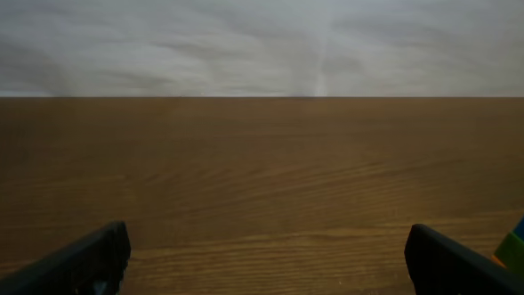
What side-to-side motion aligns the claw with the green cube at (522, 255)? Right: 7.5 in
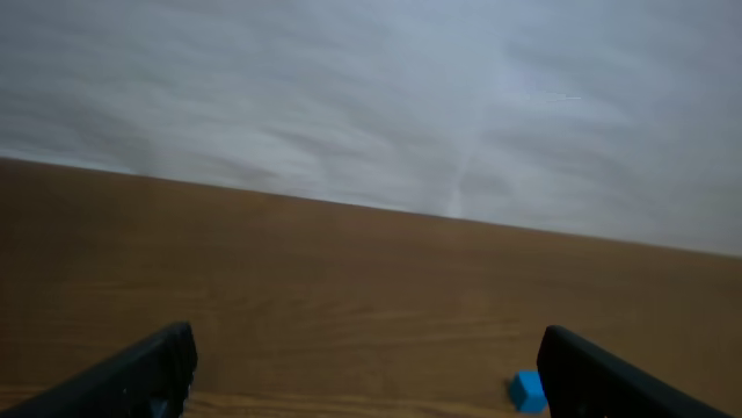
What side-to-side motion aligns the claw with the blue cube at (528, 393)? Right: 5.8 in
